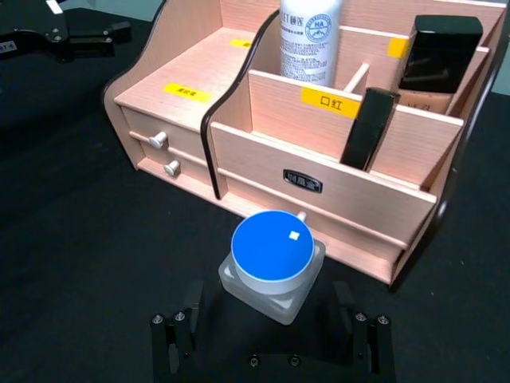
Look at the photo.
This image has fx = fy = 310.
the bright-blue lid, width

5.2 cm

